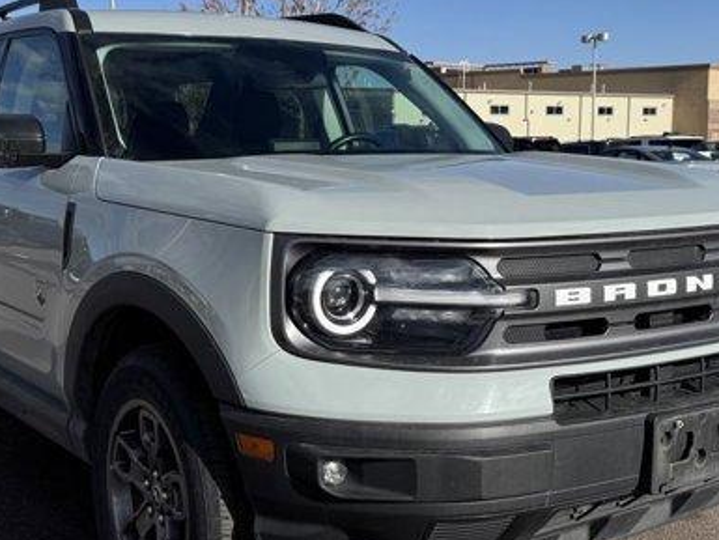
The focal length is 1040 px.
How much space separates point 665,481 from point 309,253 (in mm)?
1120

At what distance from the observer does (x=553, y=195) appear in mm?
2838

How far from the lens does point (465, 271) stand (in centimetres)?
259

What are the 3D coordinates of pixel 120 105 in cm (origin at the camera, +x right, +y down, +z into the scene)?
(-84, -58, 364)

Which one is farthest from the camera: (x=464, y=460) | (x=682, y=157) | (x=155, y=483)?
(x=682, y=157)

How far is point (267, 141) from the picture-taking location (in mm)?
3830

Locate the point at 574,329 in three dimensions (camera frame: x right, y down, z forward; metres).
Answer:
(0.56, 0.16, 2.71)

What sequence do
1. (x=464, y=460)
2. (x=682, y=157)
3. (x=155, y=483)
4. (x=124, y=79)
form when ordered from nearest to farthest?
(x=464, y=460)
(x=155, y=483)
(x=124, y=79)
(x=682, y=157)

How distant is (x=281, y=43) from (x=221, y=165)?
1.21m

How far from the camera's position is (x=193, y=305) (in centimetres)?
279

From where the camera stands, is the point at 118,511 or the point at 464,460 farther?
the point at 118,511

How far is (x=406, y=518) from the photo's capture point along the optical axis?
99.7 inches

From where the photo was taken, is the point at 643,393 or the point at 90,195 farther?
the point at 90,195

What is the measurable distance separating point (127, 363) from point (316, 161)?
0.90m

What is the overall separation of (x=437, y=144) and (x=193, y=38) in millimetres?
1074

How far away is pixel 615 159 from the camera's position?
12.7 feet

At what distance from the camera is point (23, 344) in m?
3.94

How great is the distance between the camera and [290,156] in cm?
363

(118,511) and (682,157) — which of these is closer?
(118,511)

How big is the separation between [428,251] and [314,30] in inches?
91.9

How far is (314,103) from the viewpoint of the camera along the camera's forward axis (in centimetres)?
416

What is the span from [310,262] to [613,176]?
1138 mm

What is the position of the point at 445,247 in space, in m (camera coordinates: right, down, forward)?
(0.21, -0.06, 2.55)
